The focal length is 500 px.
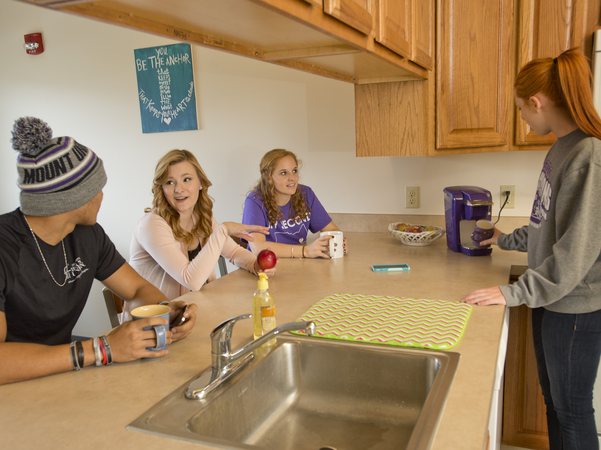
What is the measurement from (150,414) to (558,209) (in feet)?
4.05

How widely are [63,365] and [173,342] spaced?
28 centimetres

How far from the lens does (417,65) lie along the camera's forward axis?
7.07ft

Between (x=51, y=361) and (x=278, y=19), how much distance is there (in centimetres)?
92

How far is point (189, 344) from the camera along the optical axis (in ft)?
4.25

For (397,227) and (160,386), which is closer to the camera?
(160,386)

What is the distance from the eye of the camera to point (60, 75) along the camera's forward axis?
11.6 feet

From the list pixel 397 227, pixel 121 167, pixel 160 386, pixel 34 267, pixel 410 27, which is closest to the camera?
pixel 160 386

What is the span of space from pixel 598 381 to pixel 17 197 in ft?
13.5

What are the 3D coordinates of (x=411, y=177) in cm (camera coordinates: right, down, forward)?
(61, -26, 276)

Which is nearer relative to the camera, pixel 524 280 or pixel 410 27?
pixel 524 280

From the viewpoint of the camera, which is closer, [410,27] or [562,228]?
[562,228]

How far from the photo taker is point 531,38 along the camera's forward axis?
2.13 m

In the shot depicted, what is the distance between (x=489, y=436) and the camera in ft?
3.46

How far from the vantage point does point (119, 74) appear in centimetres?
338

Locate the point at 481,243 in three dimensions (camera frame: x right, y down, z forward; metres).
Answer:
(0.77, 0.08, 2.15)

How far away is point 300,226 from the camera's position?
262cm

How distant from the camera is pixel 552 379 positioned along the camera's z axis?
5.33 ft

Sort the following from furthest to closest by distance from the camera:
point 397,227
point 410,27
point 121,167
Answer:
point 121,167 → point 397,227 → point 410,27

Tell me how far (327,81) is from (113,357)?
2.13m

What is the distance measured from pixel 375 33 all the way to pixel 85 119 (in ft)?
8.64

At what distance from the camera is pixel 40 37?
3.53 meters

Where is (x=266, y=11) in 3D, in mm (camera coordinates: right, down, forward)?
(-73, -456, 1082)
